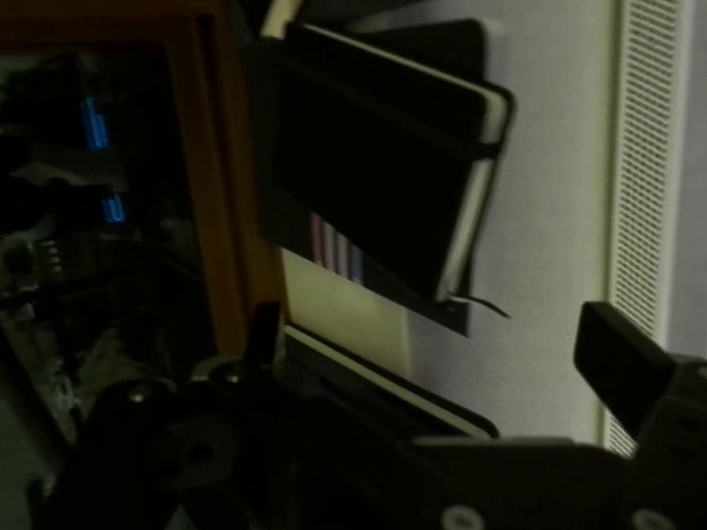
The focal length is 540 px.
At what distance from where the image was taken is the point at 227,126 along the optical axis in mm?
390

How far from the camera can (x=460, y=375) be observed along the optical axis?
0.27 m

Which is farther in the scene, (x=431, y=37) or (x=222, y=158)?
(x=222, y=158)

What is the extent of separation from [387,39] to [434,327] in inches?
5.40

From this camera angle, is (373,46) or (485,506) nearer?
(485,506)

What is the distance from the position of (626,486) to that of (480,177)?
15.1 centimetres

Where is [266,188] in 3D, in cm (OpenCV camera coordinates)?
(-6.1, -5.4, 37.4)

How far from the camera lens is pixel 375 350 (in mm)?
325

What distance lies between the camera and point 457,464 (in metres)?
0.09

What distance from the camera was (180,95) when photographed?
1.305 feet

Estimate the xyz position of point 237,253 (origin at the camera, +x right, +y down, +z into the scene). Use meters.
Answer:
(-0.093, -0.009, 0.427)

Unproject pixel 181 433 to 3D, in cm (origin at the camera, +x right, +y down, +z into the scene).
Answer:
(-3.5, 3.5, 10.9)

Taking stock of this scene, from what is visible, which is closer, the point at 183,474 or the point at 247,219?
the point at 183,474

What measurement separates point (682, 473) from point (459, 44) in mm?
166

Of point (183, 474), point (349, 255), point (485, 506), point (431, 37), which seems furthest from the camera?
point (349, 255)

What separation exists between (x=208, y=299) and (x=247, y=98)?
0.17 m

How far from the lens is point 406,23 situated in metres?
0.23

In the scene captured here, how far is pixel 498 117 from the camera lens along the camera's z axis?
0.656 ft

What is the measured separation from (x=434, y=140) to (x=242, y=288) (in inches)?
9.88

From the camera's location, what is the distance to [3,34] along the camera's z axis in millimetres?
326

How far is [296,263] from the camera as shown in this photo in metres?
0.38

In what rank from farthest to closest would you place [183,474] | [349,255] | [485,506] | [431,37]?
[349,255] → [431,37] → [183,474] → [485,506]
